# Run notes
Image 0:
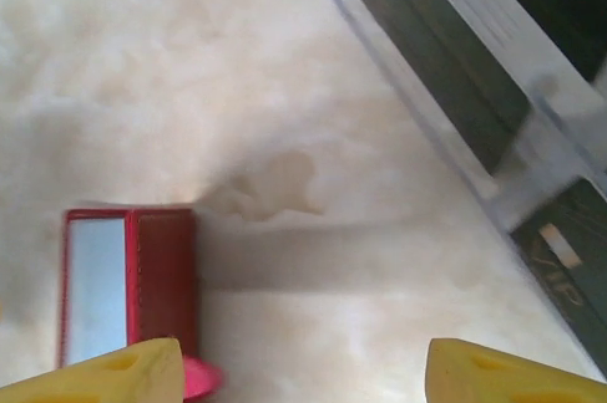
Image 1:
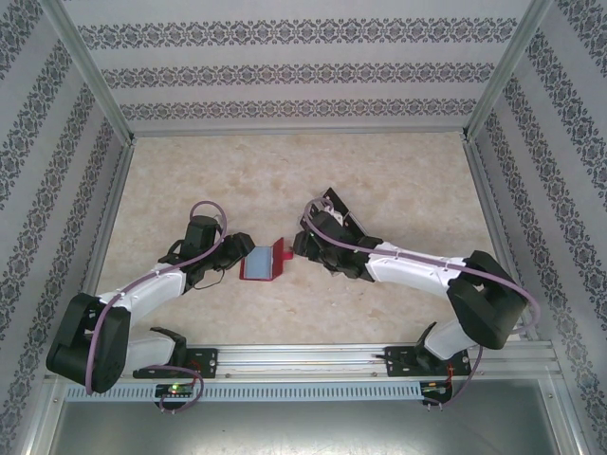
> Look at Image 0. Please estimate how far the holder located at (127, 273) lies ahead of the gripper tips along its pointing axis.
Roughly 0.076 m.
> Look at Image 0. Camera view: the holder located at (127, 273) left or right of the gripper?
Left.
